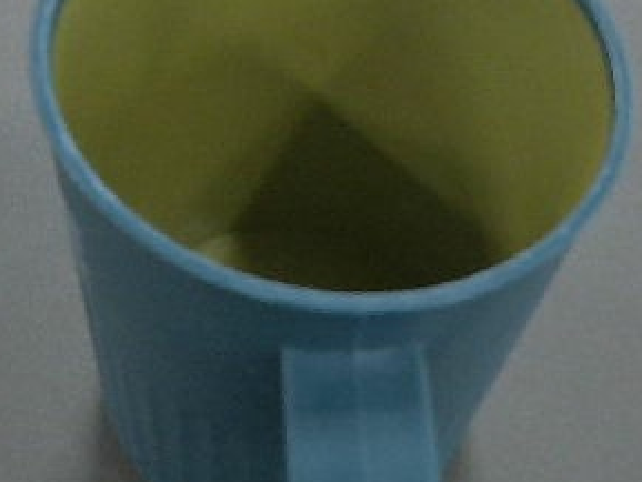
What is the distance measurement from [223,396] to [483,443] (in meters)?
0.09

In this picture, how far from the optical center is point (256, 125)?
0.680ft

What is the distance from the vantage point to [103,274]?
0.14 metres

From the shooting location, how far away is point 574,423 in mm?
221

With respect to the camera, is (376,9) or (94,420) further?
(94,420)

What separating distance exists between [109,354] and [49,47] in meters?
0.05

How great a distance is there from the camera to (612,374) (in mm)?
229

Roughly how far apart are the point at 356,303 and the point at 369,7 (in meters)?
0.08

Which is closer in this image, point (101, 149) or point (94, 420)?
point (101, 149)

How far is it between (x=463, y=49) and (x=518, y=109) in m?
0.01

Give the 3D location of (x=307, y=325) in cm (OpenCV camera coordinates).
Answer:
(-0.2, 1.0, 12.0)

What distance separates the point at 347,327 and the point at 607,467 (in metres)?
0.12

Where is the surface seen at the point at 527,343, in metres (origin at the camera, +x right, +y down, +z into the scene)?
(0.047, 0.023, 0.231)

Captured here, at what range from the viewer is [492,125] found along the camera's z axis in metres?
0.18

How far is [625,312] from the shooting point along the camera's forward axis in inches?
9.40

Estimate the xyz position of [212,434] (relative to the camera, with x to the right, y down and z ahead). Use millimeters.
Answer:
(-16, 29, 156)

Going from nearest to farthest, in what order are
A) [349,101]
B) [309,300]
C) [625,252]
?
[309,300]
[349,101]
[625,252]

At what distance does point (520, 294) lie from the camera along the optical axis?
0.13 m

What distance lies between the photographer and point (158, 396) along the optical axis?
155mm

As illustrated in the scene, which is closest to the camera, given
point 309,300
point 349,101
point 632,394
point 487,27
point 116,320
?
point 309,300

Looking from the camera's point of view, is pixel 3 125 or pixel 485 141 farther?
pixel 3 125

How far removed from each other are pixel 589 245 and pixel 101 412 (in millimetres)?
121

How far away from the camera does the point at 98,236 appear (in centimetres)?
13.0
